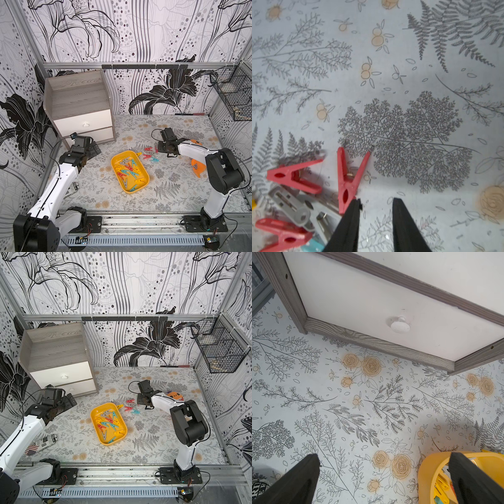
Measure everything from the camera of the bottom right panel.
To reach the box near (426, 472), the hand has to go right.
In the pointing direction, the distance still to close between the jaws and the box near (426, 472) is 7.7 cm.
